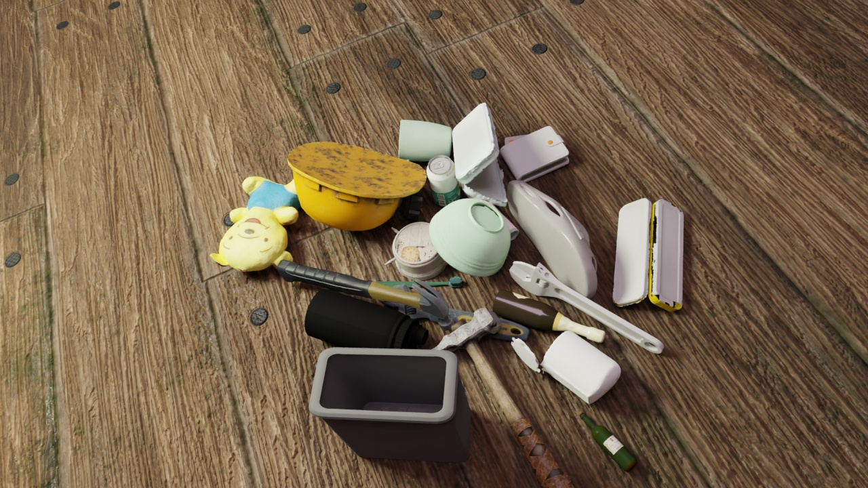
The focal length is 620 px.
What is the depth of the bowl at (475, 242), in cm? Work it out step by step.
Opposite edges: (429, 236), (510, 236)
Real span parallel to the image plane ≈ 14.1 cm
Span in the image = 510 − 429 = 81 px
Depth = focal length × real span / span in the image = 620 × 14.1 / 81 = 107.9 cm
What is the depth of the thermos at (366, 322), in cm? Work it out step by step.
Opposite edges: (307, 307), (426, 342)
Real span parallel to the image plane ≈ 20.8 cm
Span in the image = √((426 − 307)² + (342 − 307)²) = 124 px
Depth = focal length × real span / span in the image = 620 × 20.8 / 124 = 104.0 cm
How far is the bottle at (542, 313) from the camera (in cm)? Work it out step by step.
Opposite edges: (495, 300), (604, 338)
Real span parallel to the image plane ≈ 19.2 cm
Span in the image = √((604 − 495)² + (338 − 300)²) = 115 px
Depth = focal length × real span / span in the image = 620 × 19.2 / 115 = 103.5 cm
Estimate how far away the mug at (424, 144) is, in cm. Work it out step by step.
Opposite edges: (398, 141), (452, 141)
Real span parallel to the image plane ≈ 10.9 cm
Span in the image = 452 − 398 = 54 px
Depth = focal length × real span / span in the image = 620 × 10.9 / 54 = 125.1 cm
